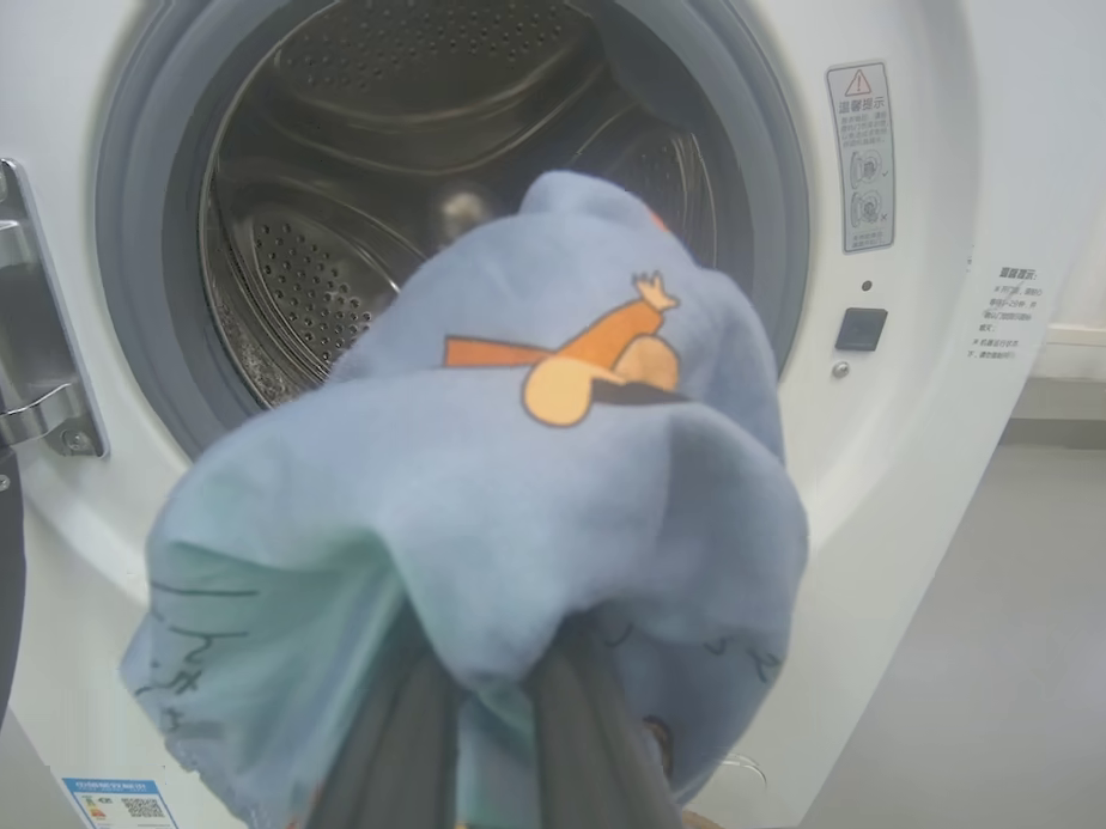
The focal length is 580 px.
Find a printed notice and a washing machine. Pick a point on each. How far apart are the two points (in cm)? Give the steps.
Printed notice: pixel (858, 81), depth ≈ 24.2 cm
Washing machine: pixel (108, 199), depth ≈ 24.0 cm
Difference in the image plane ≈ 32.5 cm
Depth difference = 24.2 - 24.0 = 0.2 cm
Straight-line distance = sqrt(difference in the image plane^2 + depth difference^2) = sqrt(32.5^2 + 0.2^2) = 32.5 cm
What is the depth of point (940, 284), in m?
0.28
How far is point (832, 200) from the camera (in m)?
0.27
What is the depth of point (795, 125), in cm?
25.0
